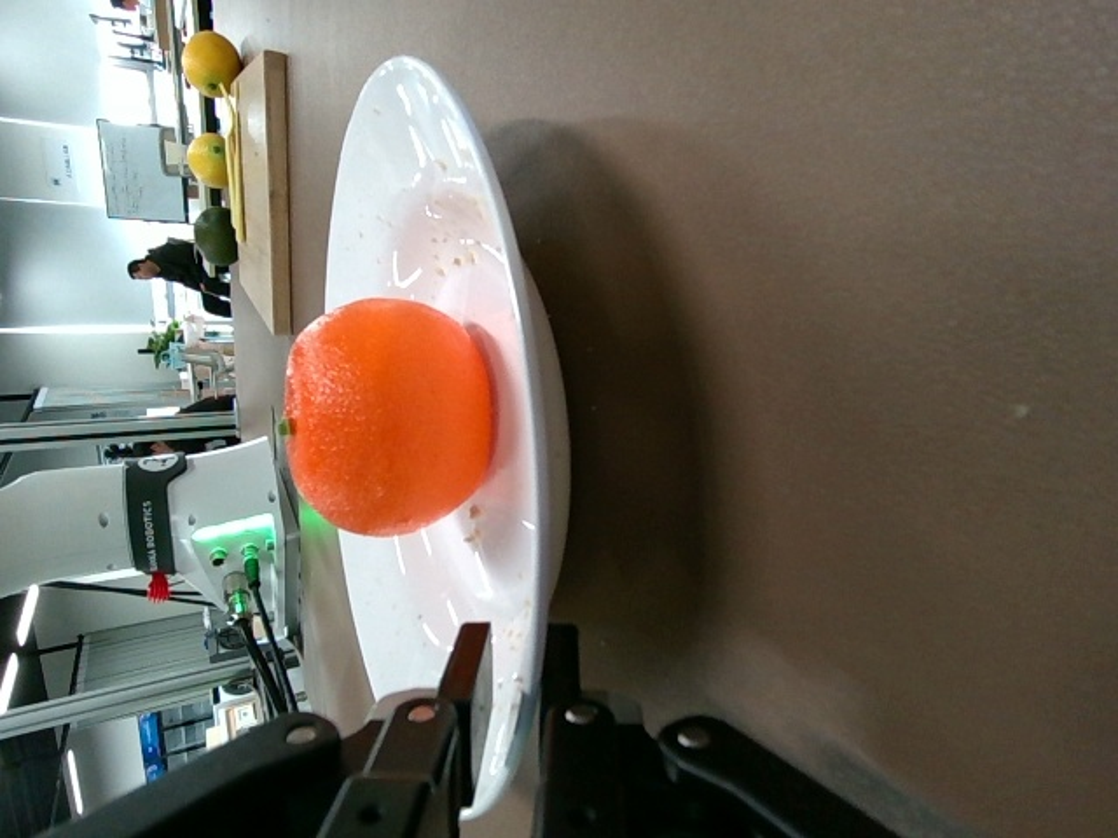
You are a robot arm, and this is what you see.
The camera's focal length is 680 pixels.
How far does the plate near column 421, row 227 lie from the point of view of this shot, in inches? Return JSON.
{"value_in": 9.1}
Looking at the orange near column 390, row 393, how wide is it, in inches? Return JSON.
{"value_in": 2.4}
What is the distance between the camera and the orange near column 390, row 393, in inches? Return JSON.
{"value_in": 7.0}
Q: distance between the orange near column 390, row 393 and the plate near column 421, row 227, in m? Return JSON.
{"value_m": 0.078}
